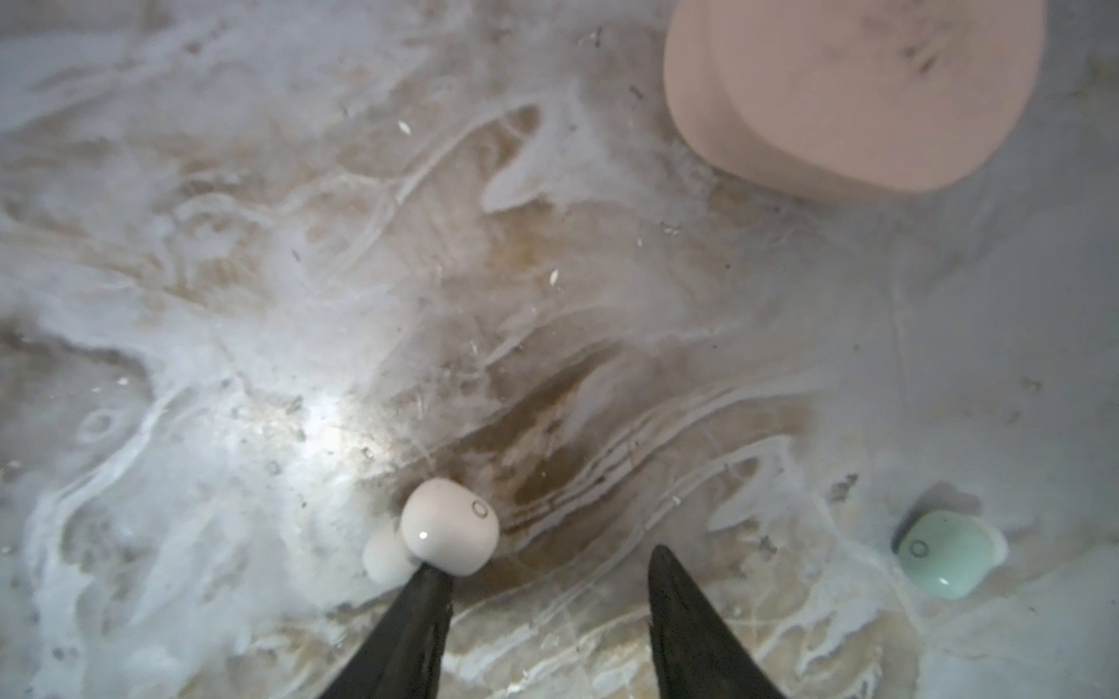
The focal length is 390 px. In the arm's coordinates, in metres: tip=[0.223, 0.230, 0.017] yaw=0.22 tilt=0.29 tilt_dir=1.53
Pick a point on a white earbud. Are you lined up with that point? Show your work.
White earbud: at (449, 533)
Spot straight below the gripper: (545, 553)
Offset right in the image ~ -0.023 m
Offset up in the image ~ 0.013 m
Image right, in the arm's axes = (cos(yaw), sin(yaw)) = (cos(0.22), sin(0.22)) = (0.976, 0.218)
Image up, in the arm's axes = (-sin(yaw), cos(yaw)) = (-0.218, 0.976)
Move = offset right * image right + offset up * image up = -0.023 * (0.976, 0.218) + 0.013 * (-0.218, 0.976) = (-0.025, 0.008) m
Goal = tip + move = (0.223, 0.230) + (-0.025, 0.008) = (0.198, 0.238) m
Distance to move = sqrt((-0.025)**2 + 0.008**2) = 0.026 m
Lined up (within 0.02 m)? 0.026 >= 0.02, so no
